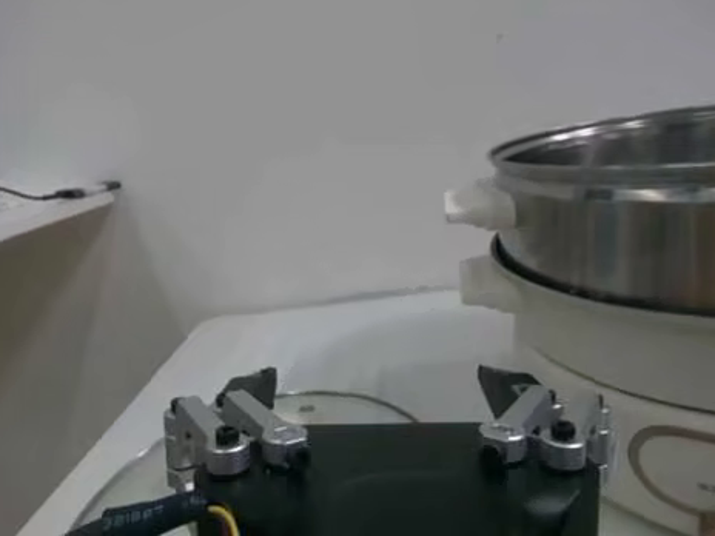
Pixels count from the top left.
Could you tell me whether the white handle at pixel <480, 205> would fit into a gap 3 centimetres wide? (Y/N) N.
